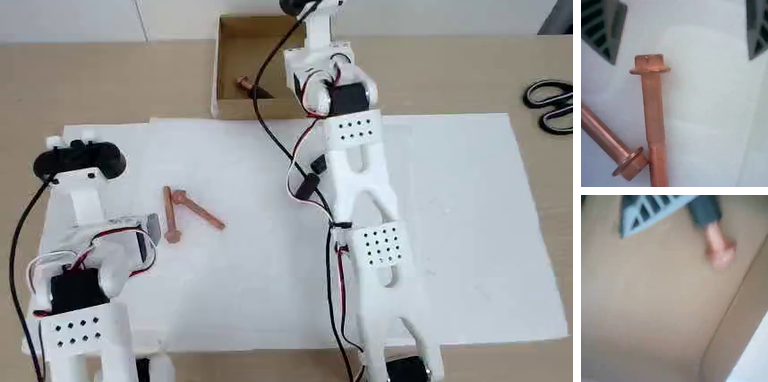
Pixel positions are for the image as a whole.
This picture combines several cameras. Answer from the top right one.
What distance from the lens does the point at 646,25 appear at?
201 mm

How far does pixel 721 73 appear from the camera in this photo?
0.200 metres

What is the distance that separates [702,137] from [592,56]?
151mm

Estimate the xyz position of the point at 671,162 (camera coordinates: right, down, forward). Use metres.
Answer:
(-0.004, 0.076, 0.197)

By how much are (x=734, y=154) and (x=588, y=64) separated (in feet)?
0.626

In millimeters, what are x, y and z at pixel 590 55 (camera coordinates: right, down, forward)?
(-93, -42, 201)

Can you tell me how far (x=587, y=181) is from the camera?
196 mm

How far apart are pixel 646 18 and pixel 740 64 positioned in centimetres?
11.8

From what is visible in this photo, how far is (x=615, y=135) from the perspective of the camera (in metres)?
0.193

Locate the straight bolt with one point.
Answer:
[652, 113]

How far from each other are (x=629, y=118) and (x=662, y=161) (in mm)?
59

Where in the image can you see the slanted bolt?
[595, 130]

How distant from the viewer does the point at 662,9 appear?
0.658ft

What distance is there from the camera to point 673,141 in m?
0.198

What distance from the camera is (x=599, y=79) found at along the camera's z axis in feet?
0.658

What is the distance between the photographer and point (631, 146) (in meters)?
0.198
